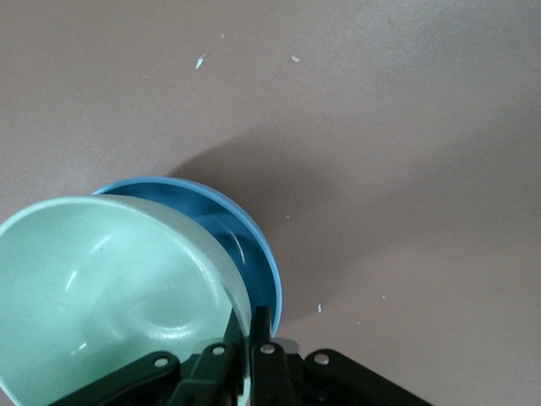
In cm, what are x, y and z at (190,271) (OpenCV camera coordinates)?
(-4.7, 3.8, 18.7)

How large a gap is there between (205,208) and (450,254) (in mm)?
166

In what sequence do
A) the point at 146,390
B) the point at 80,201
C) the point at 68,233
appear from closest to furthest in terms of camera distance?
1. the point at 146,390
2. the point at 80,201
3. the point at 68,233

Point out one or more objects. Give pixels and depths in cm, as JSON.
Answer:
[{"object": "green bowl", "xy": [109, 287], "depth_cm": 18.5}, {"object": "blue bowl", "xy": [249, 244], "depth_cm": 21.7}]

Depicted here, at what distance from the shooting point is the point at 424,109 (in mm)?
196

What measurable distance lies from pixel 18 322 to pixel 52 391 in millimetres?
38

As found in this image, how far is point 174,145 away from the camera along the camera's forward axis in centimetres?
21.3

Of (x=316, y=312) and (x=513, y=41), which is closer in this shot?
(x=513, y=41)

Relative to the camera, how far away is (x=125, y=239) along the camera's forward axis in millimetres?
177

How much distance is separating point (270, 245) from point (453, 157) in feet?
0.425

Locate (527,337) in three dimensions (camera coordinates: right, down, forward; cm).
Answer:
(18.0, 9.4, 22.9)

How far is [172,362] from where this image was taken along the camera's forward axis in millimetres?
109

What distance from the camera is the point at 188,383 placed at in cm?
9.2

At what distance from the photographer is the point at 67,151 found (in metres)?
0.220

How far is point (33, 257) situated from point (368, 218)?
18.7cm

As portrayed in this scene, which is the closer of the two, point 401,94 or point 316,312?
point 401,94

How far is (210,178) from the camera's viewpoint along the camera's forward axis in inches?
8.54

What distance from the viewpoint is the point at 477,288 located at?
223 millimetres
